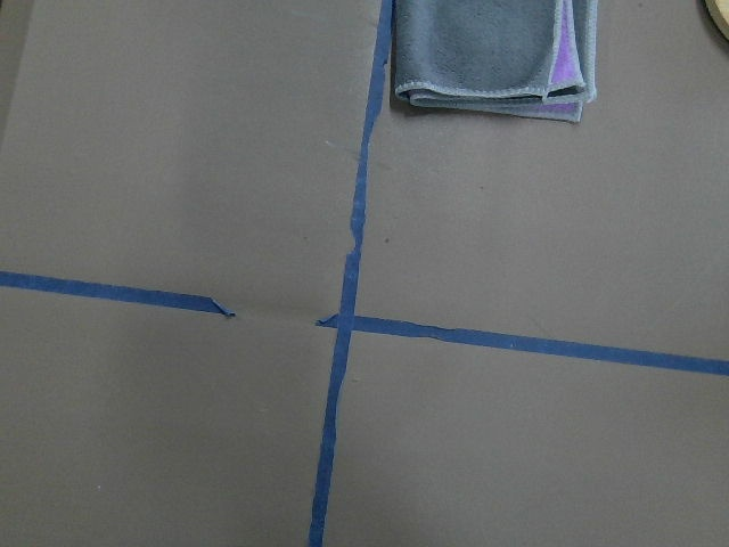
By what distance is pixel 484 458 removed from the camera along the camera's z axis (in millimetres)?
348

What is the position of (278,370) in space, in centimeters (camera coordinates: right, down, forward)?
(-5.8, 6.6, 34.9)

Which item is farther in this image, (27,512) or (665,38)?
(665,38)

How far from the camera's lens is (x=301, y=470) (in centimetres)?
34.6

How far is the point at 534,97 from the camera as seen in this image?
34.9 cm

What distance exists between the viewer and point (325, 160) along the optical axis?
357mm

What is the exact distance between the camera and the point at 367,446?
1.140 ft

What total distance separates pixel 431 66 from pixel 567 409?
9.61 inches

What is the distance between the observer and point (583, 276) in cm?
35.6

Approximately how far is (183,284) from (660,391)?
32.7cm

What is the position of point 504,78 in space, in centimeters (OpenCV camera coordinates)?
(9.1, -12.8, 34.7)

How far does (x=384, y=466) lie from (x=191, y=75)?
29.3cm

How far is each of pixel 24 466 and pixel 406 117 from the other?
1.123 ft

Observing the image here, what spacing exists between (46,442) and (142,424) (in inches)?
2.52

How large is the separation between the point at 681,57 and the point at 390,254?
9.71 inches

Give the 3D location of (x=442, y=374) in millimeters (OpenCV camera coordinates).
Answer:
(51, 68, 351)

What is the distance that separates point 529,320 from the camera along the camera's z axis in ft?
1.16

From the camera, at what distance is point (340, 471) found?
0.35m

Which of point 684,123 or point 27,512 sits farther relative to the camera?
point 684,123

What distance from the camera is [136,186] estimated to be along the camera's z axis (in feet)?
1.16
